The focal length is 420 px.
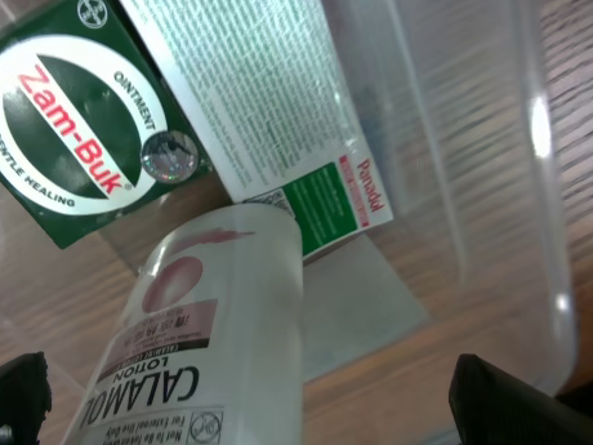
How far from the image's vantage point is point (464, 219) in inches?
7.97

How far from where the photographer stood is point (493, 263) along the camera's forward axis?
218 mm

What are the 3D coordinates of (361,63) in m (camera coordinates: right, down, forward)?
(0.024, -0.060, 0.161)

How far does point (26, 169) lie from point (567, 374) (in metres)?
0.31

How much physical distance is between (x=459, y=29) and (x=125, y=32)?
4.78 inches

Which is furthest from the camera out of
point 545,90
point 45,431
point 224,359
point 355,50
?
point 45,431

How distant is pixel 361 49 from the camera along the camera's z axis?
158mm

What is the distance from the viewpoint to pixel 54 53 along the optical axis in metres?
0.11

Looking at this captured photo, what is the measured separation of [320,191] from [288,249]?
2.8 cm

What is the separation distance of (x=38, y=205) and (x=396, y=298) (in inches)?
6.52

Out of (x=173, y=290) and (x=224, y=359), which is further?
(x=173, y=290)

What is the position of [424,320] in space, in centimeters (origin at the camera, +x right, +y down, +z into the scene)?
(6.6, 5.1, 22.6)

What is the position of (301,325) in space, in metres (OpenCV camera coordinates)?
(0.001, 0.027, 0.111)

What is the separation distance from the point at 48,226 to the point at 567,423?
14.3cm

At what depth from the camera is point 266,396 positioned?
0.275 feet

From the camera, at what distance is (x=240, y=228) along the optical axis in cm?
12.7

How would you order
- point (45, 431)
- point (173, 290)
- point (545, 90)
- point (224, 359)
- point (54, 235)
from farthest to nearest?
point (45, 431) > point (545, 90) > point (54, 235) > point (173, 290) > point (224, 359)

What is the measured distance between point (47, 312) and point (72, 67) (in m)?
0.12

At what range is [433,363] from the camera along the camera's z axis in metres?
0.24

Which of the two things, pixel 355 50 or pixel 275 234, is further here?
pixel 355 50

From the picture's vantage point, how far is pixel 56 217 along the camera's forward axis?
0.13 m

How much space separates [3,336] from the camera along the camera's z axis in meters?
0.18

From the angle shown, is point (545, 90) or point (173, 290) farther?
point (545, 90)
